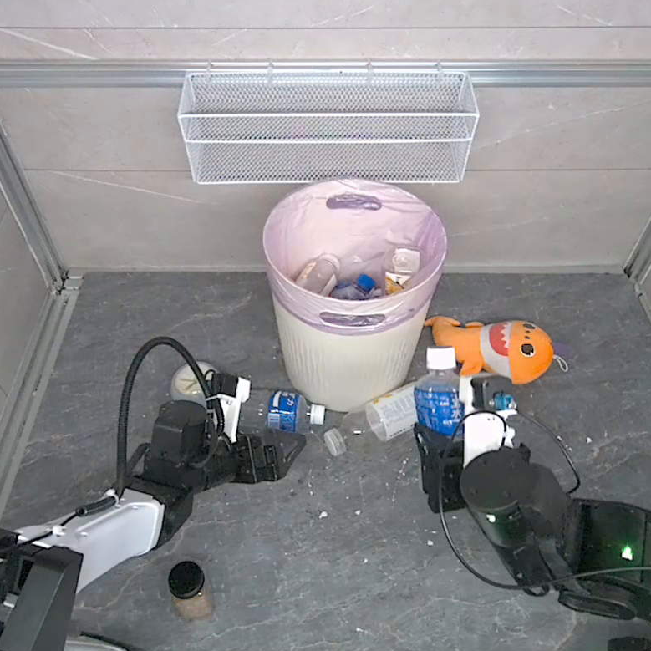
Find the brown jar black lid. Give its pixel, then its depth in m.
(185, 579), 0.766 m
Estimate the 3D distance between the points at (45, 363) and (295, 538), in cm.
57.6
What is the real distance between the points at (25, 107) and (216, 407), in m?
0.605
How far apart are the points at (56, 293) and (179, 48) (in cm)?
59.6
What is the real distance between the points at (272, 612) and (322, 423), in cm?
28.6
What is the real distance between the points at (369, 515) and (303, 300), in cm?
34.7
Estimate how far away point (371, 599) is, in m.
0.836
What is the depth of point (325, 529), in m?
0.902
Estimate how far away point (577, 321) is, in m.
1.158
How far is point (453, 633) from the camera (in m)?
0.809
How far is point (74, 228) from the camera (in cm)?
117.0
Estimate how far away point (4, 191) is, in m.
1.067
